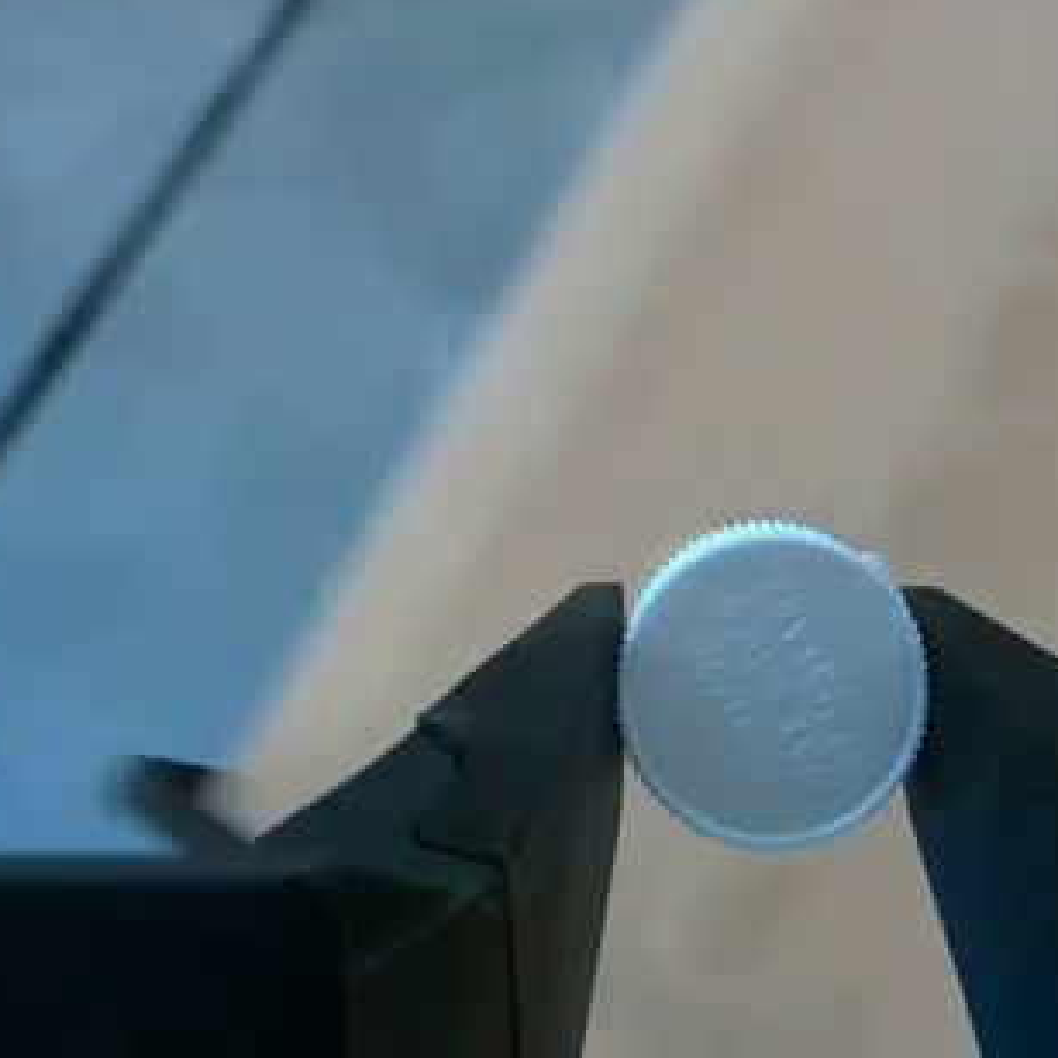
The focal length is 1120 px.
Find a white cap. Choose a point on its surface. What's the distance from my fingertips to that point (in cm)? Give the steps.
Where the fingertips would meet: at (779, 642), depth ≈ 11.0 cm
White cap: at (653, 701), depth ≈ 9.1 cm
Ahead = object depth - fingertip depth = 9.1 - 11.0 = -1.9 cm
Right of the fingertips ≈ -1.2 cm
Down from the fingertips ≈ 0.2 cm
Total distance = √(ahead² + right² + down²) = √((-1.9)² + (-1.2)² + 0.2²) = 2.3 cm
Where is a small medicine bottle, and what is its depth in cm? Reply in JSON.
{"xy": [770, 690], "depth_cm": 9.2}
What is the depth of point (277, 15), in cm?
180.6
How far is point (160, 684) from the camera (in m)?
1.41
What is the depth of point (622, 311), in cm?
28.9
